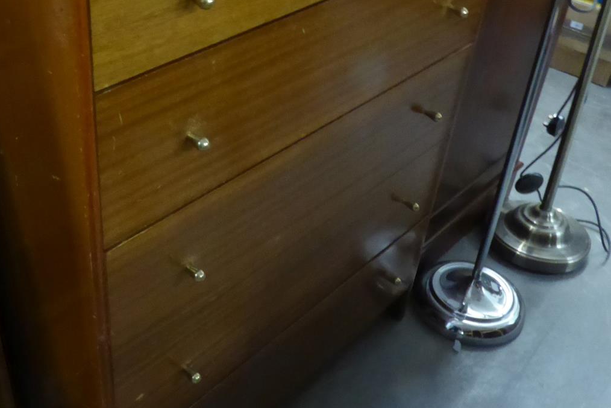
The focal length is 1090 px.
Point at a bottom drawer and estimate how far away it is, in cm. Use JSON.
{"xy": [260, 384], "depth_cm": 177.6}
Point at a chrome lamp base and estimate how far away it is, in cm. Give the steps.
Location: (470, 305)
Opposite edges: (419, 284), (522, 326)
Size in pixels = √((522 − 419)² + (326 − 284)²) = 111 px
Physical size ≈ 21.9 cm
Distance from the camera = focal length × physical size ÷ size in pixels = 1090 × 21.9 ÷ 111 = 215.1 cm
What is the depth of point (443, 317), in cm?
214.1
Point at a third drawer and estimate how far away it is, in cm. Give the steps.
Location: (269, 248)
Opposite edges: (114, 379), (467, 58)
Size in pixels = √((467 − 114)² + (379 − 58)²) = 477 px
Physical size ≈ 69.0 cm
Distance from the camera = focal length × physical size ÷ size in pixels = 1090 × 69.0 ÷ 477 = 157.7 cm
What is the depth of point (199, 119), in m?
1.335
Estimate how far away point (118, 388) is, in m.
1.456
